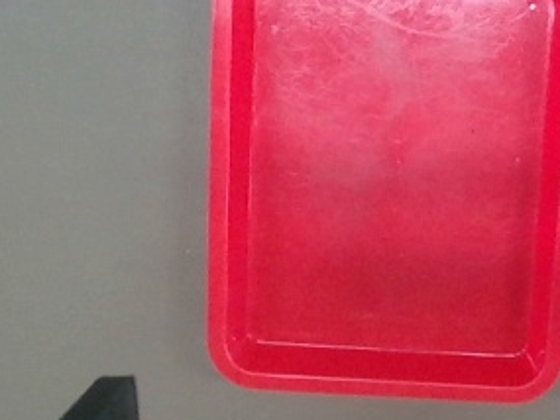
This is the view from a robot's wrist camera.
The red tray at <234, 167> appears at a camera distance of 56.9 centimeters.
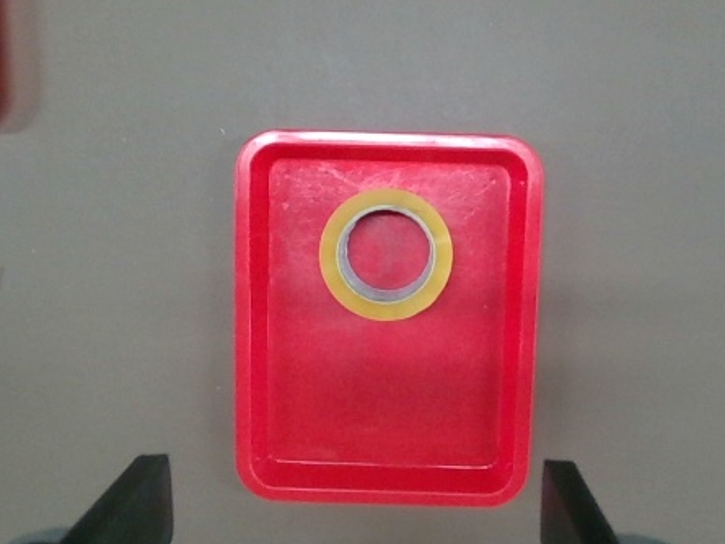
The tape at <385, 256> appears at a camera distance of 57.8 centimeters.
